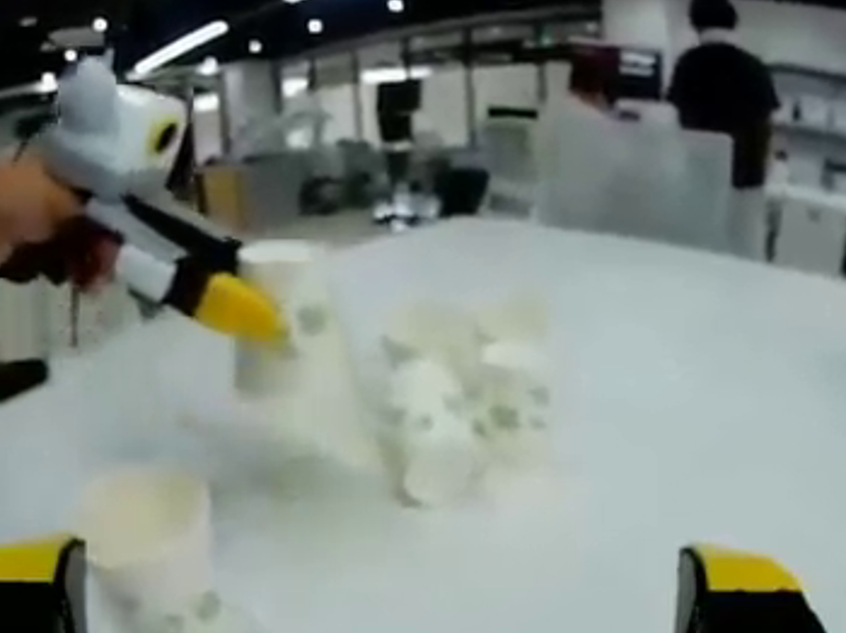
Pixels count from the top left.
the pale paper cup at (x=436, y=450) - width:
2in
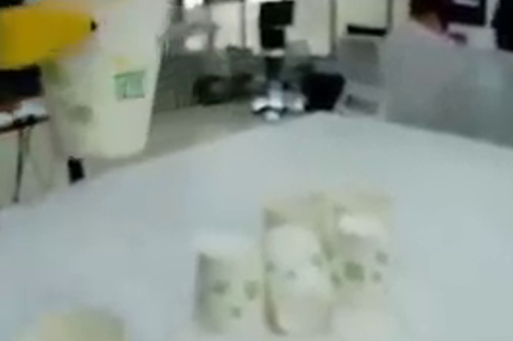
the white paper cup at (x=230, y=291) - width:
2in
